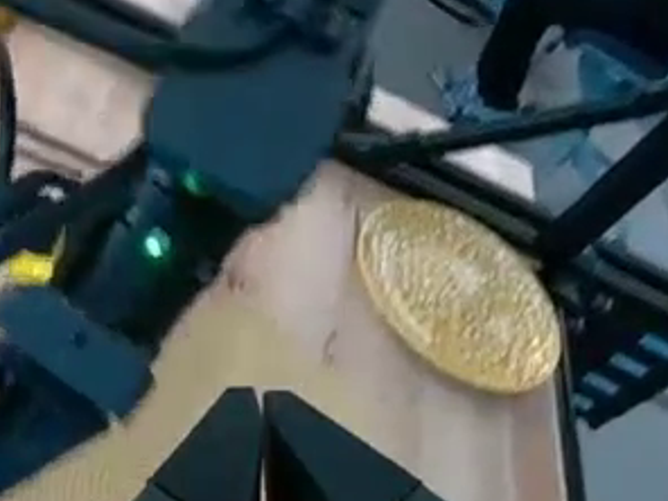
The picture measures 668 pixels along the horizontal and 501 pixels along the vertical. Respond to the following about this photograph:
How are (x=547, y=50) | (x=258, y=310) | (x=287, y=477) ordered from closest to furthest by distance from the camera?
(x=287, y=477) < (x=258, y=310) < (x=547, y=50)

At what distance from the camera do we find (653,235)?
2304mm

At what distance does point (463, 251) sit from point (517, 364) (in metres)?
0.14

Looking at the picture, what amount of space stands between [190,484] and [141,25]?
0.76 meters

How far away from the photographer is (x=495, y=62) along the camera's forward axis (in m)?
2.39

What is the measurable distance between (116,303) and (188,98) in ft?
0.29

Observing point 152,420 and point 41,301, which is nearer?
point 41,301

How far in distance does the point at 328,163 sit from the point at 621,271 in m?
0.36

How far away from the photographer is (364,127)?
0.82m

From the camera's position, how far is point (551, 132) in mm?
762

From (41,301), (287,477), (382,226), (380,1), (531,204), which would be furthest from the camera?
(531,204)

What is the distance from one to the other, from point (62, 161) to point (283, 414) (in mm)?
568

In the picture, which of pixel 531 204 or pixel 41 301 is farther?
pixel 531 204

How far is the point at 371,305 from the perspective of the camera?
68.2 centimetres

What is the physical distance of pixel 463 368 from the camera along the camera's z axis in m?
0.67

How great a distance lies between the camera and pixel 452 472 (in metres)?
0.60

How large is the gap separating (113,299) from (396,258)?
0.49 meters

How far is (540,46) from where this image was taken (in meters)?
2.34

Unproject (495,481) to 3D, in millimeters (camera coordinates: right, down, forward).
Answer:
(128, 189, 619)

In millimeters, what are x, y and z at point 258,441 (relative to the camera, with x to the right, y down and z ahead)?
(-9, 22, 83)

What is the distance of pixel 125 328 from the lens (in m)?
0.28

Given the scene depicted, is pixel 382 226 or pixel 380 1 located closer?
pixel 380 1

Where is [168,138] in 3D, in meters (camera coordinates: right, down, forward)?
(-0.053, -0.036, 0.230)
